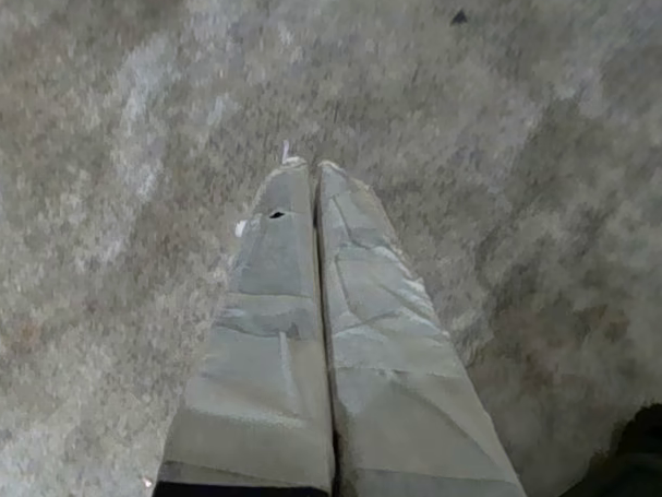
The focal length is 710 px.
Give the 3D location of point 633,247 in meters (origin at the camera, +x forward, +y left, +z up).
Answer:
(0.606, -0.242, 0.002)

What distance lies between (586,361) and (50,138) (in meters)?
0.470

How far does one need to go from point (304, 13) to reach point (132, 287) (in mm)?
262

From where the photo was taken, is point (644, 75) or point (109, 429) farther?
point (644, 75)

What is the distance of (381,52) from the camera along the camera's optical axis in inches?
22.61

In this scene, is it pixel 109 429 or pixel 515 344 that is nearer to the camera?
pixel 109 429

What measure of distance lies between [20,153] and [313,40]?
0.833ft

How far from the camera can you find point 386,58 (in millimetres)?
575

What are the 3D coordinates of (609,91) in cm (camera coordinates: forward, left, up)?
(59.8, -22.3, 12.8)

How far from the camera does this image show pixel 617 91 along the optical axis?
0.599 metres

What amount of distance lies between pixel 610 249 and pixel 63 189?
445 mm

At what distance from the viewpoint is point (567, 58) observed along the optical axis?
593 millimetres

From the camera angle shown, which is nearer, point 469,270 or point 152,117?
point 152,117

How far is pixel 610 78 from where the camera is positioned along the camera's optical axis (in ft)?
1.962

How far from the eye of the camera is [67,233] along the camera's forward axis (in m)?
0.547

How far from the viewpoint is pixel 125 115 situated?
0.550m

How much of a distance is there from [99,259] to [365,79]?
0.851ft

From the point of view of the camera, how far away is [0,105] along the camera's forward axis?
53.6cm

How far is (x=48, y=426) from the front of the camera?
1.807 ft

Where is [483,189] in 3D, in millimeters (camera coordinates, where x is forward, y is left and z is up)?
(589, -121, 48)

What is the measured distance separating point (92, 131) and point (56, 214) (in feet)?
0.239
